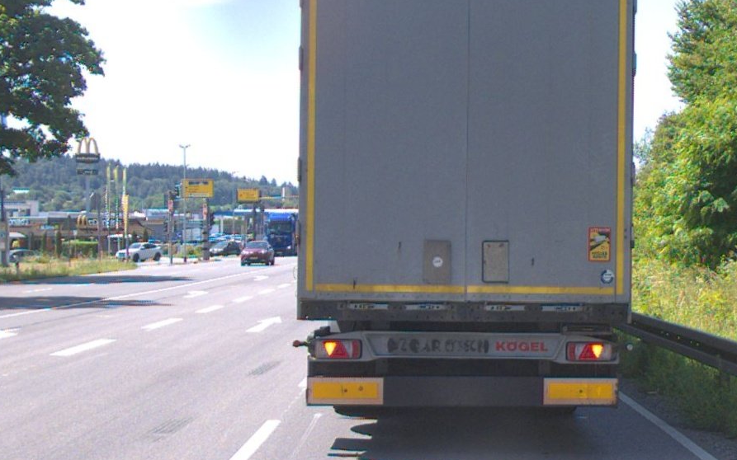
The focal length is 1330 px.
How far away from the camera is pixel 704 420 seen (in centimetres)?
1187

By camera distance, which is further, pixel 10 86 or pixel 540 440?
pixel 10 86

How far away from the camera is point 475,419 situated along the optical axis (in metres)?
12.3

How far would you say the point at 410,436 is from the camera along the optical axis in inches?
436

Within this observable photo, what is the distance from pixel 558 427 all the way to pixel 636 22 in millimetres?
3676

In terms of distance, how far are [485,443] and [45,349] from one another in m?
10.5

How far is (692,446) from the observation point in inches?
417

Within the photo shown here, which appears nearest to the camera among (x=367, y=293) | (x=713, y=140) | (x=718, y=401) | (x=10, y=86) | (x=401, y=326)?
(x=367, y=293)

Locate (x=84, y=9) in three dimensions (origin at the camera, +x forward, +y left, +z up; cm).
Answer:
(5829, 1200, 894)

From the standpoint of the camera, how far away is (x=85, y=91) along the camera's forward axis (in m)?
62.1

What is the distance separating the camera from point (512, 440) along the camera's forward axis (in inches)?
418

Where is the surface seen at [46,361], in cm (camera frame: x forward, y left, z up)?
(1755, 411, -162)

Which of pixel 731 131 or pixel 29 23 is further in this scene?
pixel 29 23

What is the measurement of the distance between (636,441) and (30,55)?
4901cm

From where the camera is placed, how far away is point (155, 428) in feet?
38.0

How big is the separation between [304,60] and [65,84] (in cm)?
4756

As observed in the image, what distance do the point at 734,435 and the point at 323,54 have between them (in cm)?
473

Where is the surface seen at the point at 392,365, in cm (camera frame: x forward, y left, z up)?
(1106, -20, -107)

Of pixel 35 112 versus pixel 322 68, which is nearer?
pixel 322 68

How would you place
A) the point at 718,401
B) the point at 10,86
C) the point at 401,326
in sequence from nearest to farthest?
the point at 718,401
the point at 401,326
the point at 10,86

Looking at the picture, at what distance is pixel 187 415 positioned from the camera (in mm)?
12517

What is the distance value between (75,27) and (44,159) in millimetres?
6430

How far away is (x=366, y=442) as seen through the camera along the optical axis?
35.3 ft
